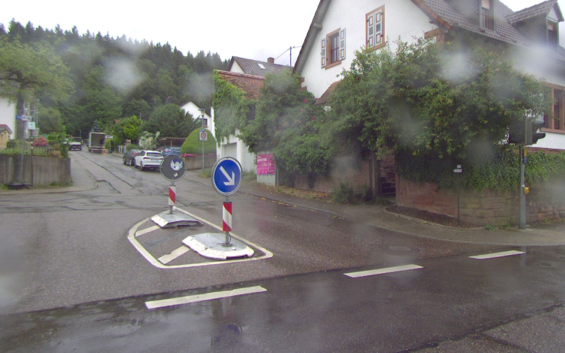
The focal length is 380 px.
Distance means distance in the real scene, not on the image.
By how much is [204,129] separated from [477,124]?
63.5 ft

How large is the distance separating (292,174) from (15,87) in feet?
48.5

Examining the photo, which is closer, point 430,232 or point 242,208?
point 242,208

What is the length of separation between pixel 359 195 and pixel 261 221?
7.64 metres

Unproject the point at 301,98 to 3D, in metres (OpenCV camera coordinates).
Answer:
(0.91, -3.56, 17.69)

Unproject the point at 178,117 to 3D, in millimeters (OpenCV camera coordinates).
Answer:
(-13868, -7544, 49603)

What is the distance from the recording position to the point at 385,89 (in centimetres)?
1034

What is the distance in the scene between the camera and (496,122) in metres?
10.2

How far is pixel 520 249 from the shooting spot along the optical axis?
427 inches

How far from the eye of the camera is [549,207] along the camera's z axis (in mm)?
12500

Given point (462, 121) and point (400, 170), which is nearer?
point (462, 121)

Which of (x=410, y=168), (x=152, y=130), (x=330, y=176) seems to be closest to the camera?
(x=410, y=168)

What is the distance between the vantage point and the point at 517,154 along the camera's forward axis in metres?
10.9

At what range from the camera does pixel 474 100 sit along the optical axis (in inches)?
371

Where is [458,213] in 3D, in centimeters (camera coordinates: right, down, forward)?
(515, 103, 1109)

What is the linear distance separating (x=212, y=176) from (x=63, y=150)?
14.8 metres

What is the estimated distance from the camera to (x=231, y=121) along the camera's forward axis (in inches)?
928

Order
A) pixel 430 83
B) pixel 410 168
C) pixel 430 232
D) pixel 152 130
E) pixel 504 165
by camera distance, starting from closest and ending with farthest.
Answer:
1. pixel 430 232
2. pixel 430 83
3. pixel 504 165
4. pixel 410 168
5. pixel 152 130

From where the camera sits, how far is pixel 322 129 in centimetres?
1260

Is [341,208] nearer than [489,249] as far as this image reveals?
No

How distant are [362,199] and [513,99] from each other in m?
5.71

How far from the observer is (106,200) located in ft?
39.6

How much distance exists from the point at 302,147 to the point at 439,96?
723 centimetres
